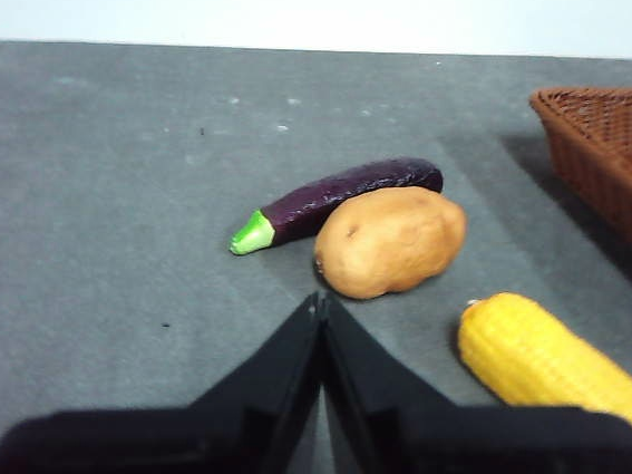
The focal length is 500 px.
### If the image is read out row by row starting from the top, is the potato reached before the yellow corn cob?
Yes

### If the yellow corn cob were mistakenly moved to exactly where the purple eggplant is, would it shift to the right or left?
Left

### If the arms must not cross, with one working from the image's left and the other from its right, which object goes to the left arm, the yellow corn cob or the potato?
The potato

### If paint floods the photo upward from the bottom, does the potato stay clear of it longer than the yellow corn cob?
Yes

